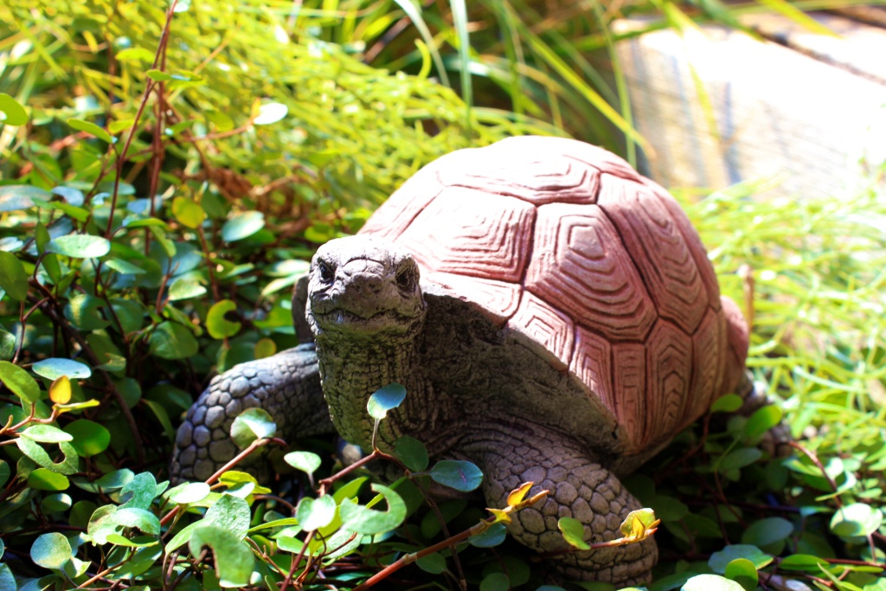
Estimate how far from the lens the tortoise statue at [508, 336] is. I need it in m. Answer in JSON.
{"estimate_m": 0.475}
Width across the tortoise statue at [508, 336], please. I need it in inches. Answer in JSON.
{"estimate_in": 9.8}
